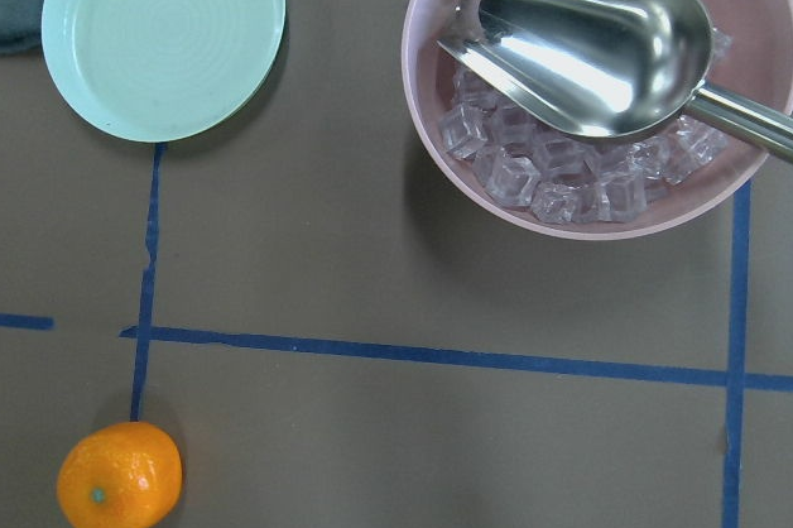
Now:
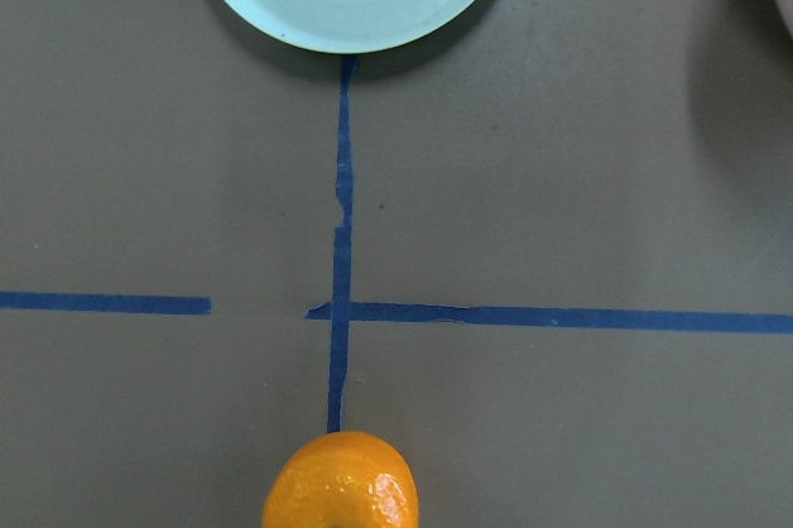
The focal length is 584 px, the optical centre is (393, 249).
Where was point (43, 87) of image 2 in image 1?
out of view
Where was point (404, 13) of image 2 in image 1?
[199, 110]
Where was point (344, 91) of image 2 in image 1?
[156, 166]
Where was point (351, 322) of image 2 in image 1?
[151, 341]
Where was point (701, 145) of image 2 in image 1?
[410, 219]
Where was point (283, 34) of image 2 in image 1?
[109, 125]
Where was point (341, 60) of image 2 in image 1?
[155, 146]
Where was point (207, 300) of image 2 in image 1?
[51, 319]
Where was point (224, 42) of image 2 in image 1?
[73, 126]
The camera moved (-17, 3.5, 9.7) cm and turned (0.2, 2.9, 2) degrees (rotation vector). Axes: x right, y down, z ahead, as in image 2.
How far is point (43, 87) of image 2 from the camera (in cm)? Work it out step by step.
In image 1: out of view, so can't triangulate
Estimated depth ≈ 33.6 cm
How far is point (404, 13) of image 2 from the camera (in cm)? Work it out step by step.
In image 1: (199, 110)
Lens distortion: small
Corrected for the turn = (199, 110) rotated by (-0.2, -2.9, -2) degrees = (161, 117)
Shift in x = 161 - 404 = -243 px
Pixels from centre = 161 - 393 = -232 px
Depth = (focal length × move right - pixels from centre × move ahead) / shift = (584 × (-17) - (-232) × 9.7) / (-243) = (-9928 - (-2250.4)) / (-243) = -7677.6 / (-243) = 31.6 cm
